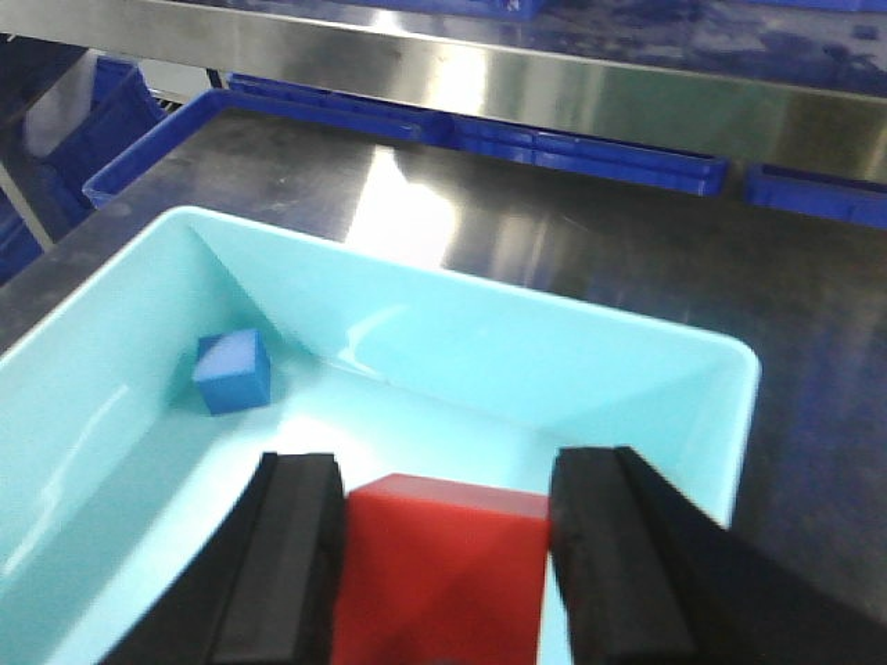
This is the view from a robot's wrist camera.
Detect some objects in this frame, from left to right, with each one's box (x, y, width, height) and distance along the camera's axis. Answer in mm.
- light blue plastic bin: [0, 208, 759, 457]; 390 mm
- blue plastic tray: [43, 57, 123, 169]; 1494 mm
- blue plastic tray: [83, 90, 345, 118]; 1115 mm
- blue cube: [193, 328, 77, 88]; 388 mm

